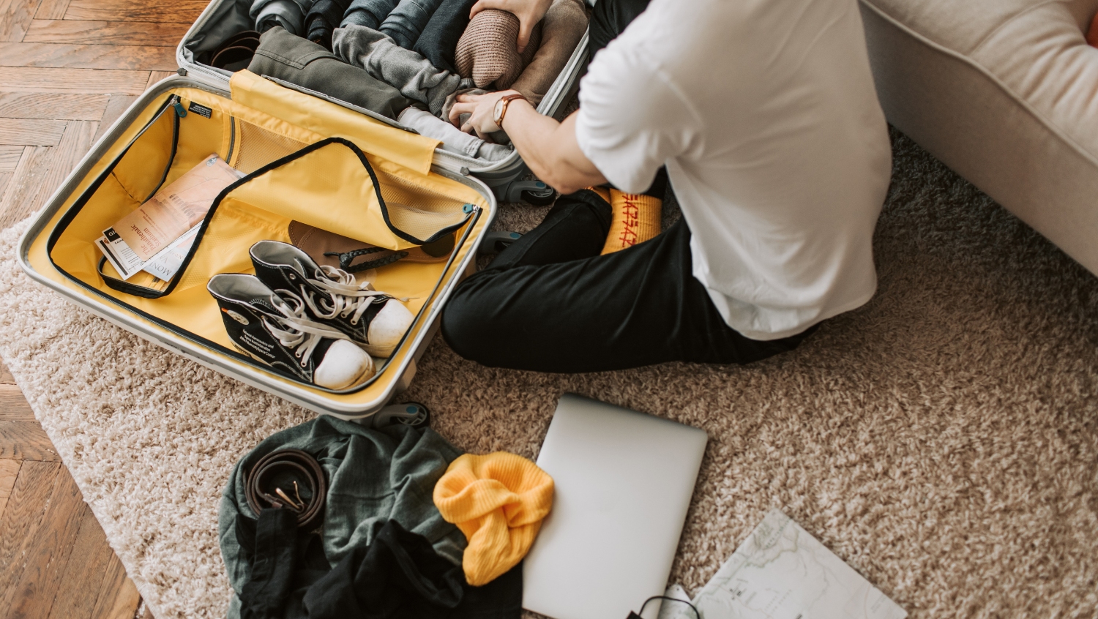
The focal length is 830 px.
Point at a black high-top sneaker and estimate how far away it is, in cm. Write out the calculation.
Pixel: (285, 333)
Edges: (206, 284), (364, 379)
Apparent span = √((364 - 206)² + (379 - 284)²) = 184 px
Actual span ≈ 24.1 cm
Depth = focal length × actual span / apparent span = 830 × 24.1 / 184 = 108.7 cm
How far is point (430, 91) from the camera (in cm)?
124.5
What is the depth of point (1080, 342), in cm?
113.6
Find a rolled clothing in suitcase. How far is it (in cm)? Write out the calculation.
Pixel: (323, 72)
Edges: (259, 45), (406, 107)
Apparent span = √((406 - 259)² + (107 - 45)²) = 160 px
Actual span ≈ 23.7 cm
Depth = focal length × actual span / apparent span = 830 × 23.7 / 160 = 122.9 cm
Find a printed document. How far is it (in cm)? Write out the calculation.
Pixel: (166, 222)
Edges: (116, 269), (228, 164)
Apparent span = √((228 - 116)² + (269 - 164)²) = 154 px
Actual span ≈ 22.8 cm
Depth = focal length × actual span / apparent span = 830 × 22.8 / 154 = 122.9 cm
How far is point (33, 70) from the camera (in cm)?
149.5
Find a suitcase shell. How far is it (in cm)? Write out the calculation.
Pixel: (213, 355)
Edges: (42, 211), (434, 329)
Apparent span = √((434 - 42)² + (329 - 211)²) = 409 px
Actual span ≈ 54.8 cm
Depth = focal length × actual span / apparent span = 830 × 54.8 / 409 = 111.2 cm
